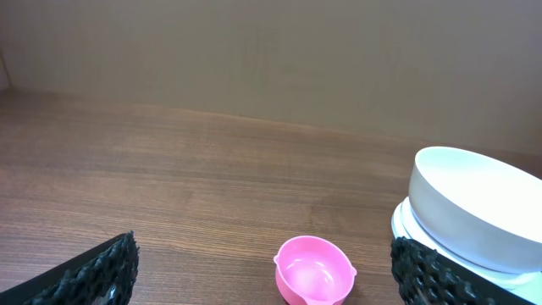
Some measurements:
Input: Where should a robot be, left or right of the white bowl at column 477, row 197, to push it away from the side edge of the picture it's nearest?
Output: right
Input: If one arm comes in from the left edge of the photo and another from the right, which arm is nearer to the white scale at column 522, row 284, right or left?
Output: right
